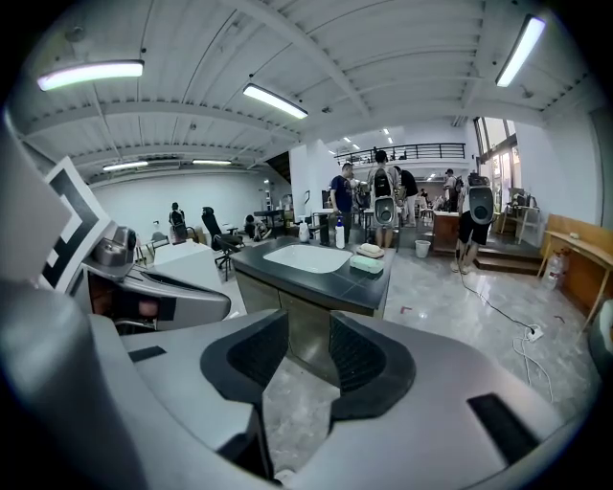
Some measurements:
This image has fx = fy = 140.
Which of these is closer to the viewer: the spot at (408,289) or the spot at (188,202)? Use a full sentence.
Of the spot at (408,289) and the spot at (188,202), the lower depth value goes to the spot at (408,289).
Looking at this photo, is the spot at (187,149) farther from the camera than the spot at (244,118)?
yes
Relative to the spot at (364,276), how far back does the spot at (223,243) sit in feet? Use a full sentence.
The spot at (223,243) sits deeper in the scene than the spot at (364,276), by 4.5 feet.
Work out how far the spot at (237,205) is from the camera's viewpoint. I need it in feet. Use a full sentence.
The spot at (237,205) sits 17.7 feet from the camera.
